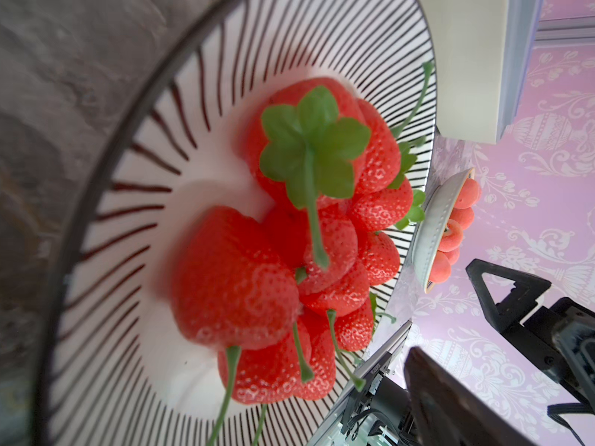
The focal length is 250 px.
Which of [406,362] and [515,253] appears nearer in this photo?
[406,362]

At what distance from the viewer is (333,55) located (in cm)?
10.4

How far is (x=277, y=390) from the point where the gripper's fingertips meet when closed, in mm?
17

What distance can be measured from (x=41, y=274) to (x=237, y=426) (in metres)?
0.127

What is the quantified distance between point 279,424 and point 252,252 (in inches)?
4.83

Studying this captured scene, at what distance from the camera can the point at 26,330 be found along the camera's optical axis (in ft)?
0.204

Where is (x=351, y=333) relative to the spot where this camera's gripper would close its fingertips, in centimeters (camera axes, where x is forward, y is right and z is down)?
(4.8, 3.6, 0.9)

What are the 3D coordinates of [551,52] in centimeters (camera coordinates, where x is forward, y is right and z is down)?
(61.3, 59.1, -37.2)

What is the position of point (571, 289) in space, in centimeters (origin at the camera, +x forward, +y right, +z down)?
(57.6, 58.8, 13.4)

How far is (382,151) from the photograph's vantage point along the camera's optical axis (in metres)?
0.110

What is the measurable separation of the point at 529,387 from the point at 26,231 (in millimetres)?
872

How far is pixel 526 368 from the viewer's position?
606 mm

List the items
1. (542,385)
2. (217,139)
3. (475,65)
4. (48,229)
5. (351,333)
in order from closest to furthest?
(48,229) < (217,139) < (351,333) < (475,65) < (542,385)

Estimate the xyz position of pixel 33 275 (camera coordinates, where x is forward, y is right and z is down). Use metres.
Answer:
(0.060, -0.067, 0.013)

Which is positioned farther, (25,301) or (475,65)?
(475,65)

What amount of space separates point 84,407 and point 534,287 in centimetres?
35.2

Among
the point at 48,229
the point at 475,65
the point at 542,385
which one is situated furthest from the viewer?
the point at 542,385

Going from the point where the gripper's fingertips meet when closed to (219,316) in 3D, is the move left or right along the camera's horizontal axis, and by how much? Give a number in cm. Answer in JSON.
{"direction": "left", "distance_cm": 2.0}

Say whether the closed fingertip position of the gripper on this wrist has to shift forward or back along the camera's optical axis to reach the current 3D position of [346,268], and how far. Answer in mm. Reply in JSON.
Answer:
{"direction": "forward", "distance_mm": 21}

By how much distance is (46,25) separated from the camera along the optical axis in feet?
0.162

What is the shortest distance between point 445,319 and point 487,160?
1.320 feet

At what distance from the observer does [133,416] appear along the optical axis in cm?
8.2

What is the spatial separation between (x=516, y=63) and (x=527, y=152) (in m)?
0.606

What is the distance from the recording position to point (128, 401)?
0.074 m

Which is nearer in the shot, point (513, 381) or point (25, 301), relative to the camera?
point (25, 301)

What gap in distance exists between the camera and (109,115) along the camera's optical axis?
6.2 cm

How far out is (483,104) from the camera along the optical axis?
0.211 meters
